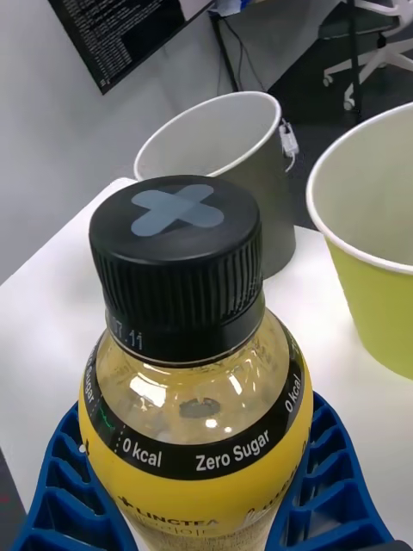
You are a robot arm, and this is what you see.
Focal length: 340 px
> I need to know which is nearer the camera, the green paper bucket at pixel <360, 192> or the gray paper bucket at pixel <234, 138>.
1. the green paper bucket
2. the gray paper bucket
1
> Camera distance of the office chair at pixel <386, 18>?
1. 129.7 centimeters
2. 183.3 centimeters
2
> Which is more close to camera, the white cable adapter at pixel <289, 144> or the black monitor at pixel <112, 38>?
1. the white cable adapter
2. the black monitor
2
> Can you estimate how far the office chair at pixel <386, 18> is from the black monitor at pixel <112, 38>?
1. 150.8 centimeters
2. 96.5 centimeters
1
